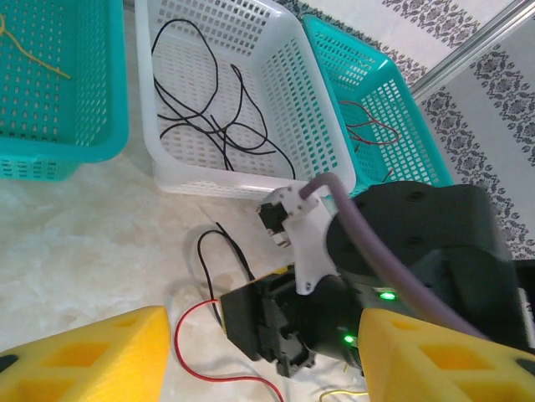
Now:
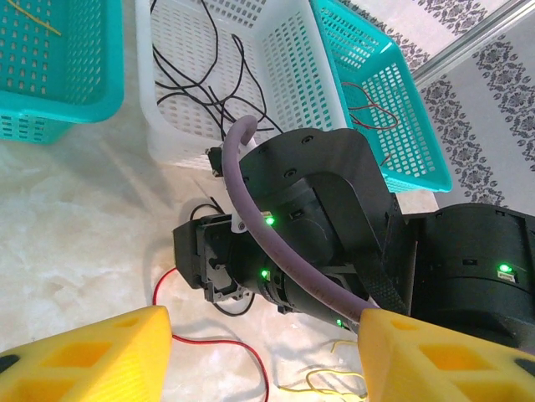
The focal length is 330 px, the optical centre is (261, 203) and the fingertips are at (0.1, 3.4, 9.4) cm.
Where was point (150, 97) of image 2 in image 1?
[154, 134]
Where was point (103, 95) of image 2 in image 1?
[109, 134]
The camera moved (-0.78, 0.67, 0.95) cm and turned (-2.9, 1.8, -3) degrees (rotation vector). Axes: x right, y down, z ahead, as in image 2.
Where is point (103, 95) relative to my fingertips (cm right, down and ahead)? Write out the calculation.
Match in image 1: (109, 134)
Lens distortion: small
Corrected for the turn = (109, 134) rotated by (2.9, -1.8, 3) degrees = (99, 107)
Disparity in y = 107 - 95 = 12 px
Pixels from centre = 107 - 203 = -96 px
Depth = (focal length · move down - pixels from centre · move ahead) / disparity = (330 · 0.67 - (-96) · 0.95) / 12 = (221.1 - (-91.2)) / 12 = 312.3 / 12 = 26.0 cm
Right of the camera ≈ -12.6 cm
Down from the camera ≈ -8.6 cm
From the fingertips = (right, down, depth) - fingertips = (-12.6, -8.6, 26.0) - (0.1, 3.4, 9.4) = (-12.7, -12.0, 16.6) cm
Would closing now pinch that exact spot? no
